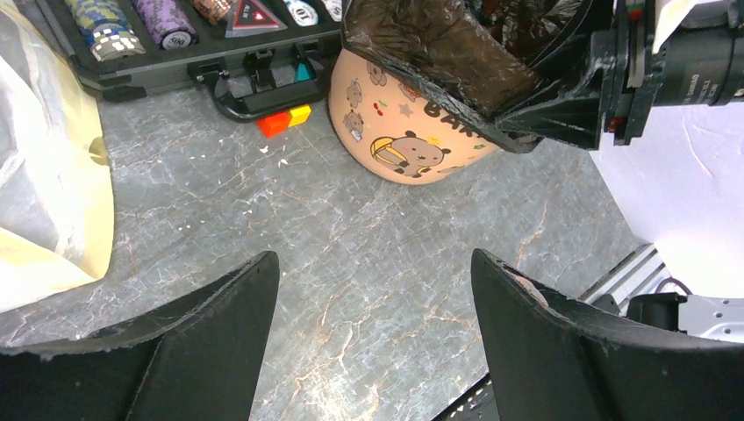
Question: how much further does the gripper need to advance to be level with the bin at pixel (404, 132)
Give it in cm.
Answer: 22.5

Question: Say whether the bin at pixel (404, 132) is left of the gripper.
Answer: no

